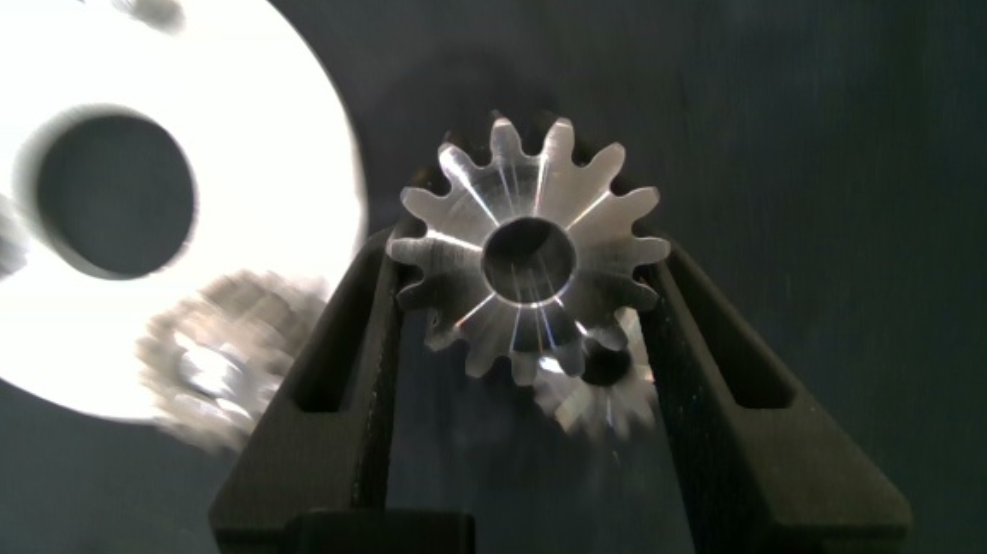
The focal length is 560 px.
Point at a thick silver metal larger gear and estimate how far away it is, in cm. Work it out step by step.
Location: (522, 221)
Edges: (468, 154), (588, 338)
Size in pixels = sqrt((588 - 468)**2 + (338 - 154)**2) = 220 px
Physical size ~ 3.9 cm
Depth = focal length * physical size / size in pixels = 560 * 3.9 / 220 = 9.9 cm
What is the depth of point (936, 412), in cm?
18.0
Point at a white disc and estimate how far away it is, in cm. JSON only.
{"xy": [33, 58], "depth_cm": 14.9}
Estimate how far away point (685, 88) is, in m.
0.157
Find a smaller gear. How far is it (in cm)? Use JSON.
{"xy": [599, 402], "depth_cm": 15.6}
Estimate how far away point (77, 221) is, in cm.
16.3
